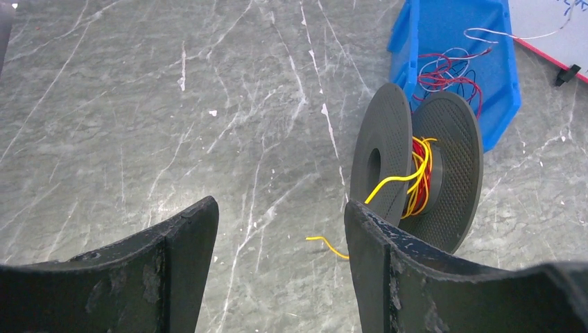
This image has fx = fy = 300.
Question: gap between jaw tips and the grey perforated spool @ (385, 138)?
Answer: The gap is 19.5 centimetres.

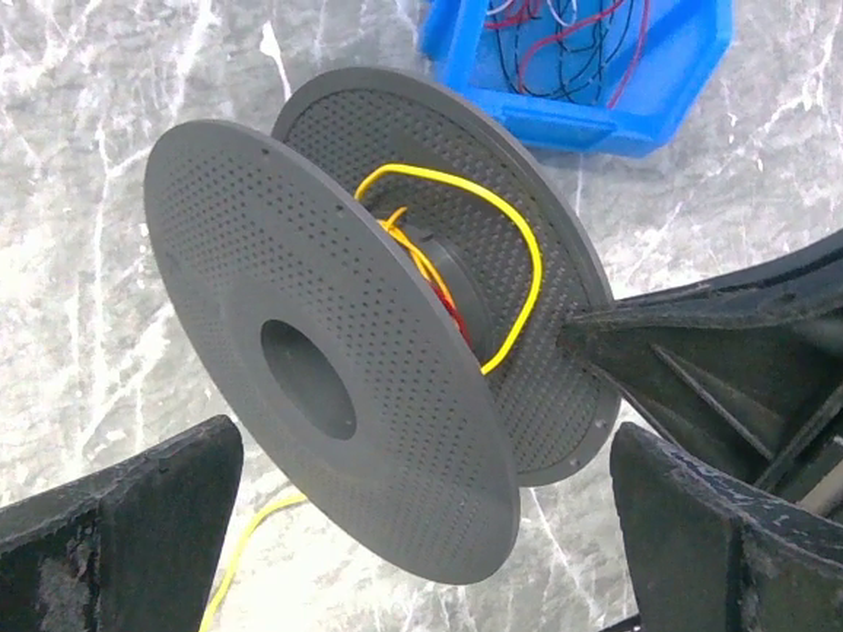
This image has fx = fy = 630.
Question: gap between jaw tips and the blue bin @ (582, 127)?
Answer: The gap is 29.0 centimetres.

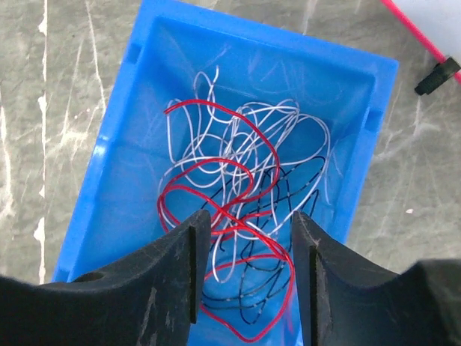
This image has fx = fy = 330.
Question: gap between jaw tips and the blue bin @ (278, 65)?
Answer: The gap is 10.9 centimetres.

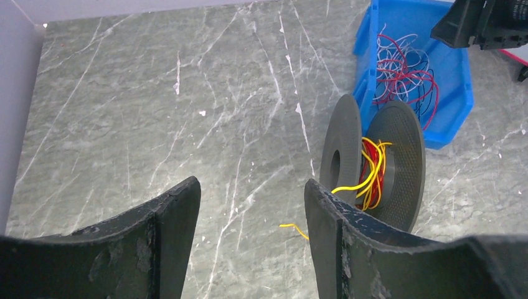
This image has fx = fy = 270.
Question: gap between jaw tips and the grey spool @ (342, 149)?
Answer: The gap is 17.7 centimetres.

